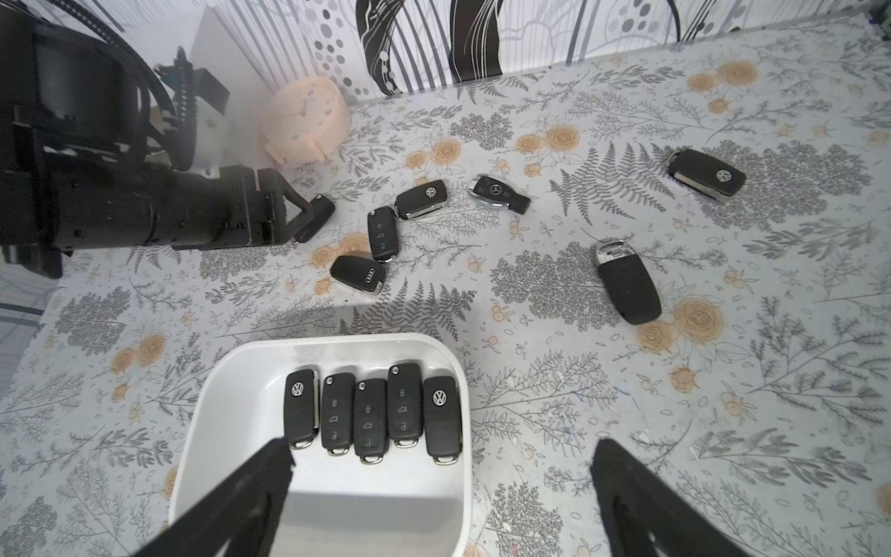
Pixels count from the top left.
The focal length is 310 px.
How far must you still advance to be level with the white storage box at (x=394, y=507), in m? 0.10 m
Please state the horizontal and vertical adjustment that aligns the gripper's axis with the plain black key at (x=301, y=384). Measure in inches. 6 in left / 6 in down
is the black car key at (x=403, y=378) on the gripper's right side no
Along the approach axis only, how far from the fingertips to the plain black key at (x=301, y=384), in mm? 177 mm
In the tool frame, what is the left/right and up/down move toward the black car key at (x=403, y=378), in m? 0.04 m left / 0.13 m down
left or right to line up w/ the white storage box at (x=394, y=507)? left
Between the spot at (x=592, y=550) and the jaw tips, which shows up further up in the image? the jaw tips
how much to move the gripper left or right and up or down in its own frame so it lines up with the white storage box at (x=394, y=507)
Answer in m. 0.04 m left / 0.20 m down
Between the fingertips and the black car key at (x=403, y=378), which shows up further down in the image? the fingertips
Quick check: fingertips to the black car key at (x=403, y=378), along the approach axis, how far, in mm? 167 mm
